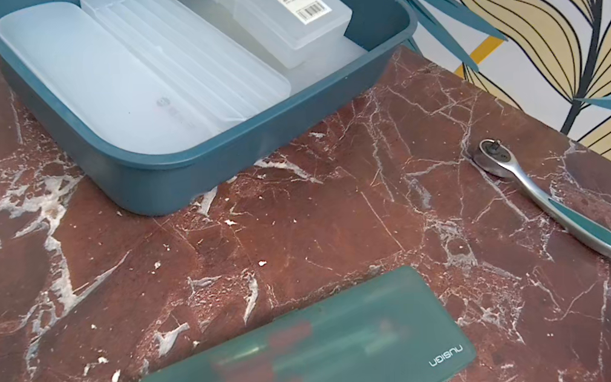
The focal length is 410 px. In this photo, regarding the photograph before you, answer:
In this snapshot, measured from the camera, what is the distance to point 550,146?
1.628ft

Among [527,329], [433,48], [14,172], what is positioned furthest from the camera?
[433,48]

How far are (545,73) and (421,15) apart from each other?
163 mm

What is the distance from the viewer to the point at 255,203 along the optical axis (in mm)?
327

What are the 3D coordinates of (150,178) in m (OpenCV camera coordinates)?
(-0.095, -0.007, 0.238)

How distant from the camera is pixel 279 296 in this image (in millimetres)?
279

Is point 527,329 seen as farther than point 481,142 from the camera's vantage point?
No

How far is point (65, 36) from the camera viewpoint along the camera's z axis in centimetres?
31.7

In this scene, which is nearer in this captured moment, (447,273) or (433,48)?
(447,273)

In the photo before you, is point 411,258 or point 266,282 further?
point 411,258

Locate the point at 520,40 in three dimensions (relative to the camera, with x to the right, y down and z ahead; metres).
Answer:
(0.245, -0.161, 0.561)

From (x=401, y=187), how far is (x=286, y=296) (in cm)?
16.0

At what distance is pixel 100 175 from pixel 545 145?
1.493ft

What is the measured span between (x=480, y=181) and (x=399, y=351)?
0.734 feet

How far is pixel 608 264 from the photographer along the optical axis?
1.299 feet

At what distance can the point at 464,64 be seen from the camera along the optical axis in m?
0.604

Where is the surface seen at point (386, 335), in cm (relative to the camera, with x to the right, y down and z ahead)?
(4.7, 8.4, 25.6)

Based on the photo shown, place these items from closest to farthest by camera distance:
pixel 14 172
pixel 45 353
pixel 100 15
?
pixel 45 353 → pixel 14 172 → pixel 100 15

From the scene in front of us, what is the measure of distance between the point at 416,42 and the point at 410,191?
12.02 inches

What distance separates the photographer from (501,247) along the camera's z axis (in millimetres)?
375

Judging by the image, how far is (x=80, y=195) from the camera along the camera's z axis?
28.3 centimetres

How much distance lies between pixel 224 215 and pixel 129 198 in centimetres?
7.7

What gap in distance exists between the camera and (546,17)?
21.17 inches
